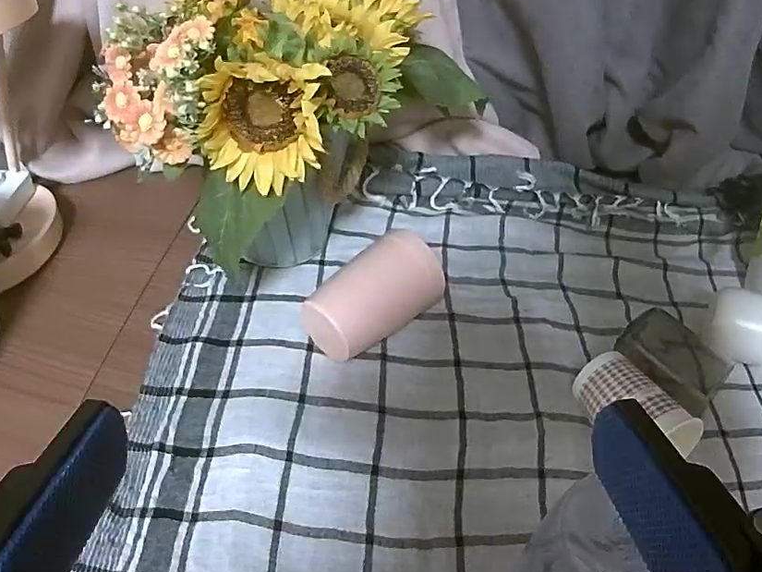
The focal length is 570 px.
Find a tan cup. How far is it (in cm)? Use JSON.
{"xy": [393, 280], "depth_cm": 42.1}
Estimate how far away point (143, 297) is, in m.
0.480
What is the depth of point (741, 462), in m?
0.343
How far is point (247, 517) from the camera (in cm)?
32.4
